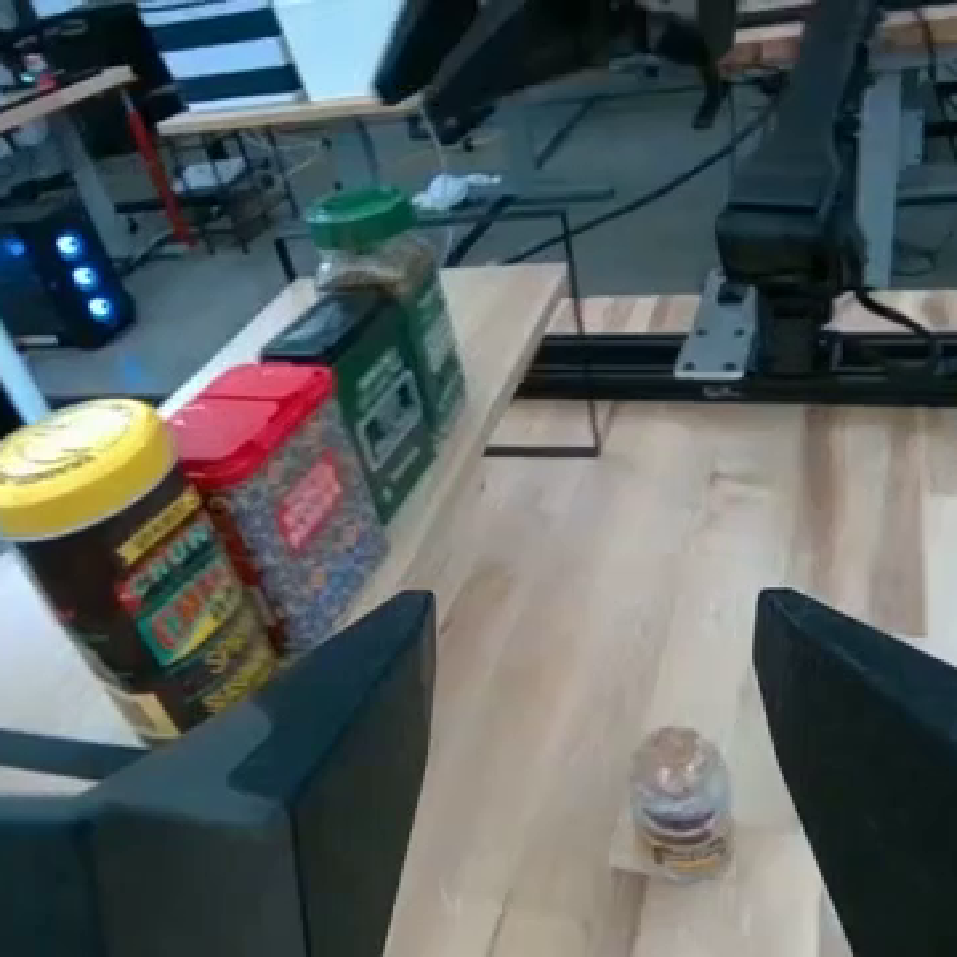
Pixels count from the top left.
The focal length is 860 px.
Is the green-lidded jar at 378,256 left or right of the robot hand?
(a) left
(b) right
-> (a) left
In the direction the gripper is pointing, how far off is the green-lidded jar at 378,256?
(a) 44 centimetres
(b) 26 centimetres
-> (b) 26 centimetres
To have my jaws aim straight at the green-lidded jar at 378,256, which way in my camera view: up or down?
(a) down
(b) up
-> (b) up
